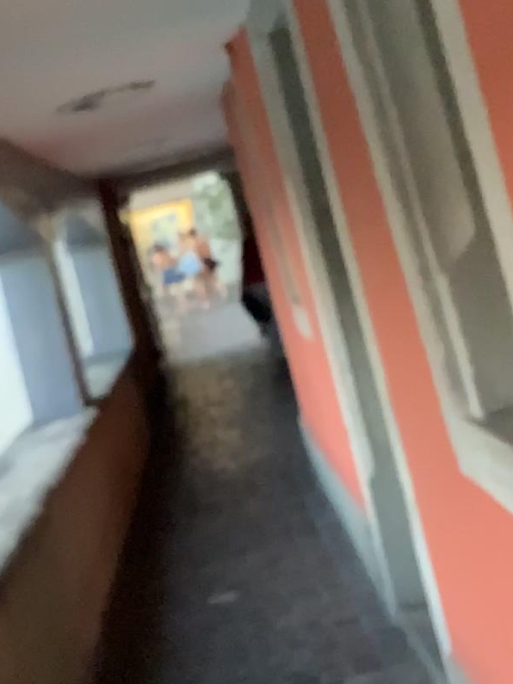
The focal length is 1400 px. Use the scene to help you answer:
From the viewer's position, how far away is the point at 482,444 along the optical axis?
90.1 inches

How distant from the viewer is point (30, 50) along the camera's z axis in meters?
3.84

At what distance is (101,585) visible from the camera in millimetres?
4930

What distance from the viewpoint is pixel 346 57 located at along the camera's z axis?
250cm

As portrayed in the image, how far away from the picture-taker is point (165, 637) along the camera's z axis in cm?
473

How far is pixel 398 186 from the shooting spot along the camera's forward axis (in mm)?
2452

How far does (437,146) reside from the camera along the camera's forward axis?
220 cm

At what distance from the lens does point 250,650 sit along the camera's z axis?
14.7ft

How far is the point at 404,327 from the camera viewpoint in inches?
103
